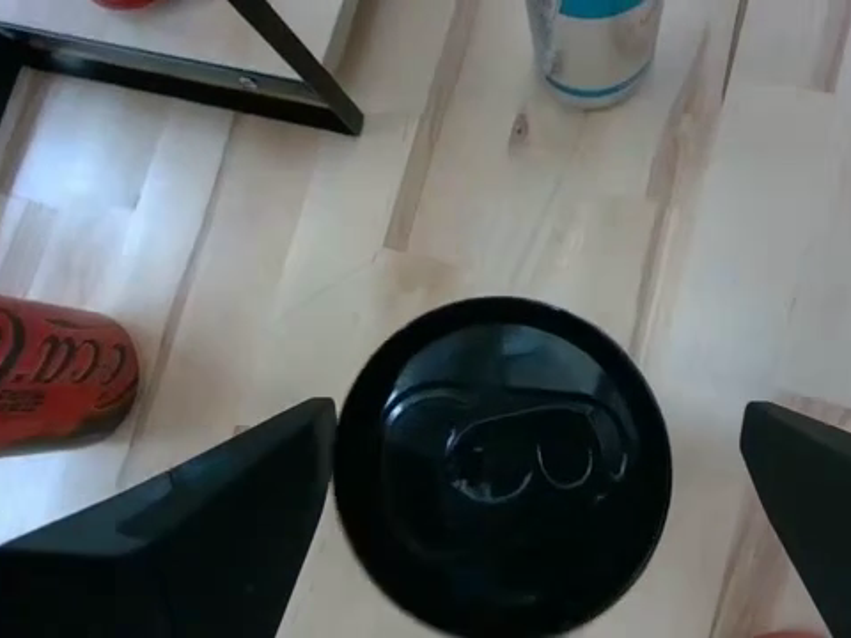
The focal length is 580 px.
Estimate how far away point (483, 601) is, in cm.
8.9
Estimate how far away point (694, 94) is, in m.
0.251
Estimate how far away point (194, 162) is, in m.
0.284
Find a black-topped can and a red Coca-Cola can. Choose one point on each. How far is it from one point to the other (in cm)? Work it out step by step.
Black-topped can: at (502, 465), depth ≈ 9.2 cm
Red Coca-Cola can: at (23, 376), depth ≈ 21.3 cm
Offset across the image ≈ 17.7 cm
Depth offset = 21.3 - 9.2 = 12.1 cm
Total distance = sqrt(offset across the image^2 + depth offset^2) = sqrt(17.7^2 + 12.1^2) = 21.4 cm
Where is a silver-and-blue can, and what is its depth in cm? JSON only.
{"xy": [594, 45], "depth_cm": 20.7}
